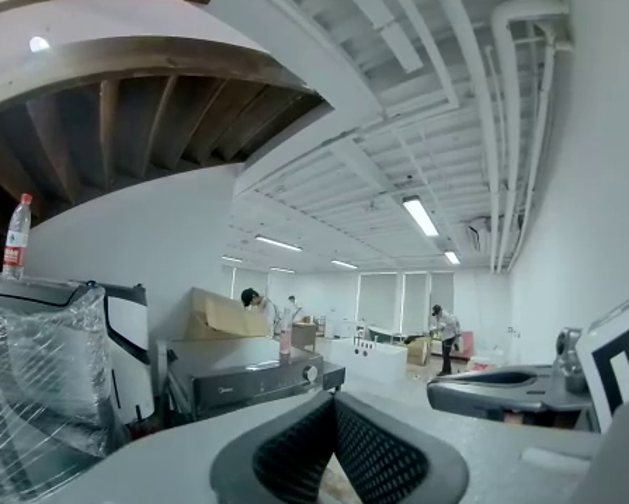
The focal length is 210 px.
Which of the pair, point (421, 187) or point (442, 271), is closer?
point (421, 187)

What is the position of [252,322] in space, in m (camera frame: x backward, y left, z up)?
(-1.567, 0.495, -0.536)

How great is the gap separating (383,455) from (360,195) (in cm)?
309.8

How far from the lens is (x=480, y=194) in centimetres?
224.9

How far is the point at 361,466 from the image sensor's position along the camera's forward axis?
0.063 m

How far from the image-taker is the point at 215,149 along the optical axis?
187.9 centimetres

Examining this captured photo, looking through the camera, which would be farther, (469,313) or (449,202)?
(469,313)

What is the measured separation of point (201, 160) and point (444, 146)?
221.4 centimetres

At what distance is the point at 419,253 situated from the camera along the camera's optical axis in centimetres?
491.0

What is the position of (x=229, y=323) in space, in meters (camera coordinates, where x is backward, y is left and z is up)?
(-1.396, 0.608, -0.490)

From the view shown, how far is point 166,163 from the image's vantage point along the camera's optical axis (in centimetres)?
155.2

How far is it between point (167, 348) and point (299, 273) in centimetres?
549.4

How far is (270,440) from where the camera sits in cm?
5.7

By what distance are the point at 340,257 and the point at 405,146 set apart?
4.172 m

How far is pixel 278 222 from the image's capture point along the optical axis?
4.181 metres

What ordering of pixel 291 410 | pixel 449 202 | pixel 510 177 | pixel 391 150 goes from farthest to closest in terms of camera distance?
pixel 449 202 > pixel 391 150 > pixel 510 177 > pixel 291 410

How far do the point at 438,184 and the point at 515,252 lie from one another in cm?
226.9

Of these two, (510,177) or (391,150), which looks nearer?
(510,177)

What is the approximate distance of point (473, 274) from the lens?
170.49 inches

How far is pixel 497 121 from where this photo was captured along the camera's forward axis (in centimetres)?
114.4

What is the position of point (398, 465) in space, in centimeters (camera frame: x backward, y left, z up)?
(-4.8, -2.8, -7.4)

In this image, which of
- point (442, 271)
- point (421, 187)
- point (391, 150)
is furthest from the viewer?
point (442, 271)

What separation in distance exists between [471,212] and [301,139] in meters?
2.644
